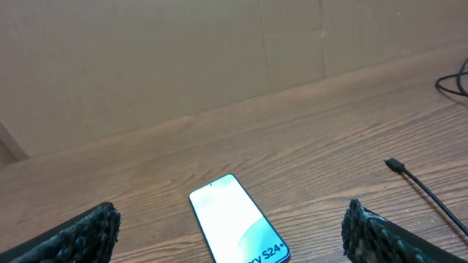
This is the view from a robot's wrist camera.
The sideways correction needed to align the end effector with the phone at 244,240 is 0.011 meters right.
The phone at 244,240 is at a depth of 0.264 meters.
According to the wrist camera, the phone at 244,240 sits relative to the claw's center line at 0.153 meters down.
